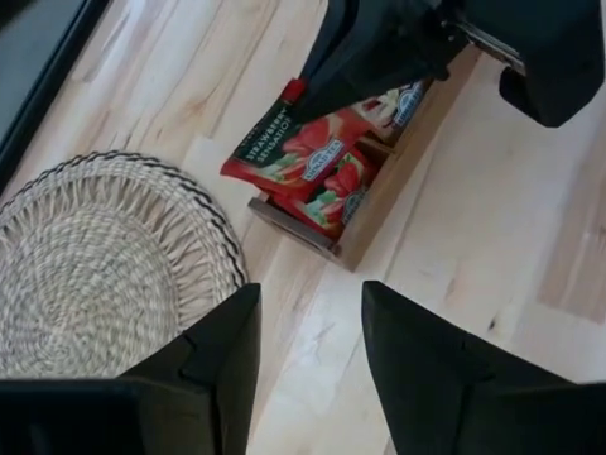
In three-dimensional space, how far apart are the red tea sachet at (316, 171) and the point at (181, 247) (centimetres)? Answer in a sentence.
My estimate is 15.4 centimetres.
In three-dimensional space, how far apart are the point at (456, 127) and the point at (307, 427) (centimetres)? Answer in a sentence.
My estimate is 24.7 centimetres.
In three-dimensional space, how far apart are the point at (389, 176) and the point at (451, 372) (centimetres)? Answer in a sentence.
My estimate is 21.9 centimetres.
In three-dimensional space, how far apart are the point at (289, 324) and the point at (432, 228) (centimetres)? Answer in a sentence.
My estimate is 12.6 centimetres.
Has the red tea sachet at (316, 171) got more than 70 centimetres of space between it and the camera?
no
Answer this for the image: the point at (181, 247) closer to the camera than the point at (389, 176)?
no
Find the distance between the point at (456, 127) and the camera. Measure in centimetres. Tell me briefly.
About 31.9 centimetres from the camera.
